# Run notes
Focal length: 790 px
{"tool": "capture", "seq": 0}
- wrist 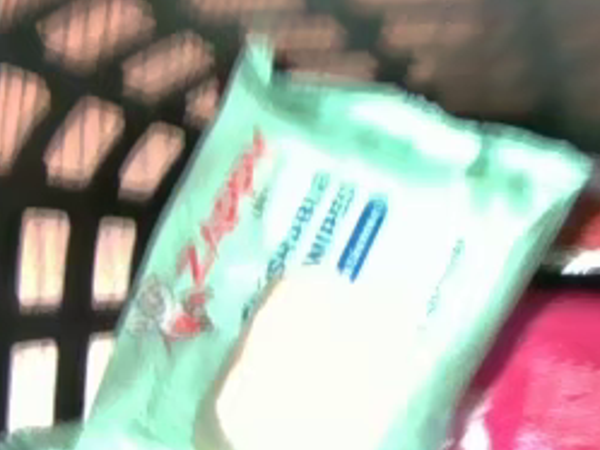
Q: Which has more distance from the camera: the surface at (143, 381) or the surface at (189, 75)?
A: the surface at (189, 75)
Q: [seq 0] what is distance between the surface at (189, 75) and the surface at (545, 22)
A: approximately 8.7 centimetres
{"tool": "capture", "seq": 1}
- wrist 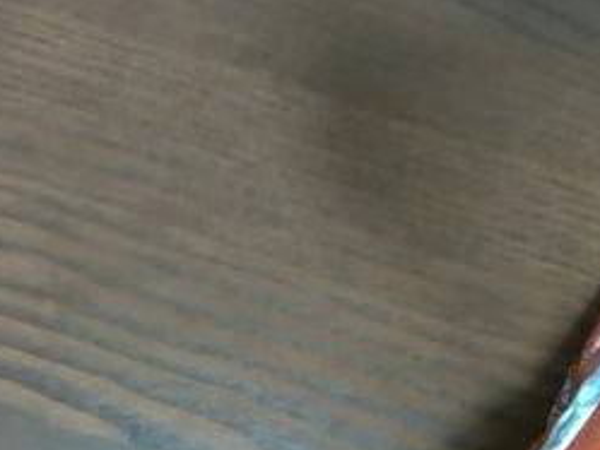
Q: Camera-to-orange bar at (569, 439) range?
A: approximately 25.5 centimetres
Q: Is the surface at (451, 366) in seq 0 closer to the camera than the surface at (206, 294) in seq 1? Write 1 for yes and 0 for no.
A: 1
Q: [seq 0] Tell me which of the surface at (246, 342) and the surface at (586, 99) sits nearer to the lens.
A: the surface at (246, 342)
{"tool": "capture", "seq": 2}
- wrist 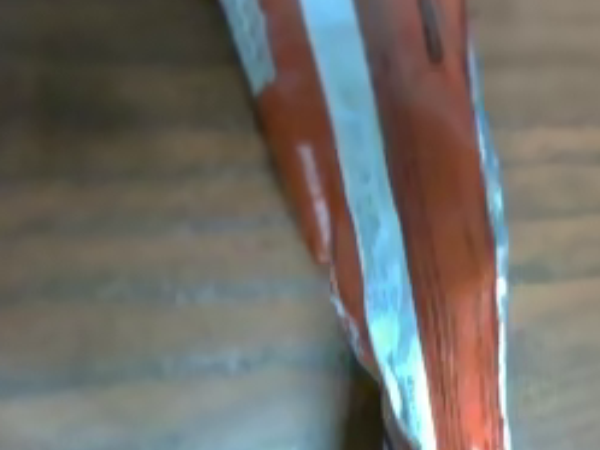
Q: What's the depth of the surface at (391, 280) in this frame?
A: approximately 14.8 centimetres
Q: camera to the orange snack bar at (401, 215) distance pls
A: approximately 14.7 centimetres
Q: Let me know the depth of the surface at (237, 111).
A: approximately 16.2 centimetres
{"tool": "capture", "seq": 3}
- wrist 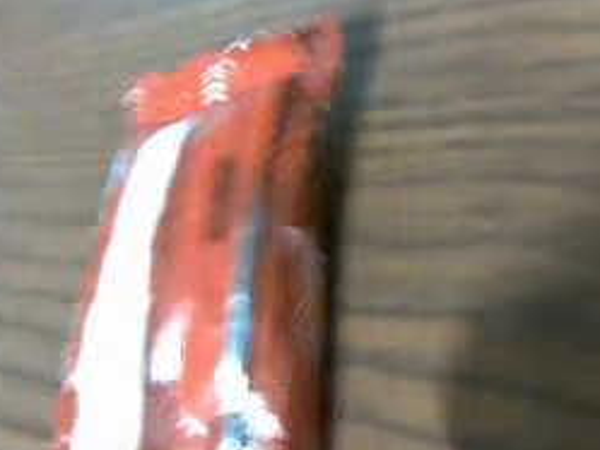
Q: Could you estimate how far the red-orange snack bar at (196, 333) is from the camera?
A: approximately 13.4 centimetres
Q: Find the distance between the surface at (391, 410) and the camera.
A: approximately 12.8 centimetres
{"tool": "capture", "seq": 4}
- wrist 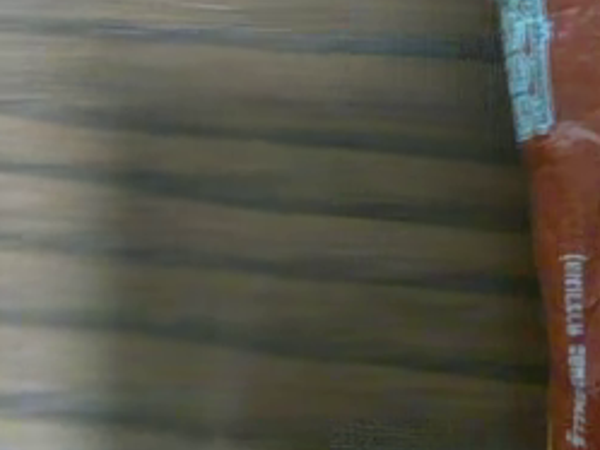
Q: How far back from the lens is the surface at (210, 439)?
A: approximately 11.2 centimetres
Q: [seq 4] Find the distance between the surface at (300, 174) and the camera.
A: approximately 10.9 centimetres
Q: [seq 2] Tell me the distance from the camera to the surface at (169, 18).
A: approximately 15.9 centimetres
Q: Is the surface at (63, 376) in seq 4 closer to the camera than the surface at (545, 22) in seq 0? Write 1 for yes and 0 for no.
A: 1
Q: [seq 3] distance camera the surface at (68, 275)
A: approximately 20.9 centimetres
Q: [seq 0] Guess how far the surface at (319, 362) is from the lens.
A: approximately 15.4 centimetres
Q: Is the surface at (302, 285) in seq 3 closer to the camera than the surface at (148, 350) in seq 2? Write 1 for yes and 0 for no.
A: 1
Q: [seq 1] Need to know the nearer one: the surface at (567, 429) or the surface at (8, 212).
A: the surface at (567, 429)
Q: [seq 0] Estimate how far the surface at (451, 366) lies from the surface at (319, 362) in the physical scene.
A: approximately 2.6 centimetres
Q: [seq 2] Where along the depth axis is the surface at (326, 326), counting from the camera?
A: approximately 16.6 centimetres
